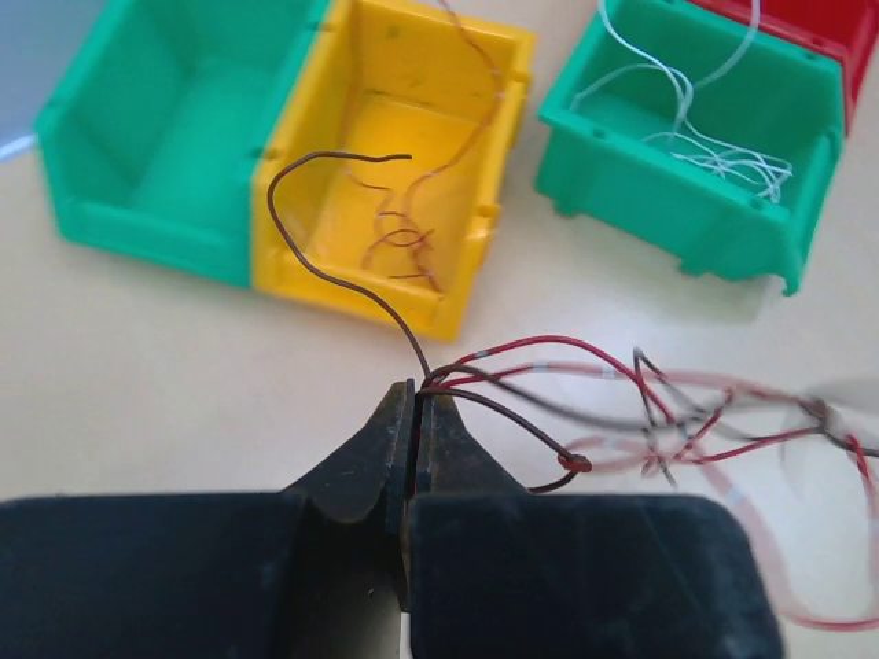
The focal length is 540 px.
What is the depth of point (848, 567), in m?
0.296
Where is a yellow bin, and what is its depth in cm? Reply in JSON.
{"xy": [394, 81], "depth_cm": 35.7}
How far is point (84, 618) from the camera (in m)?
0.030
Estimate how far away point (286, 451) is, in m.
0.306
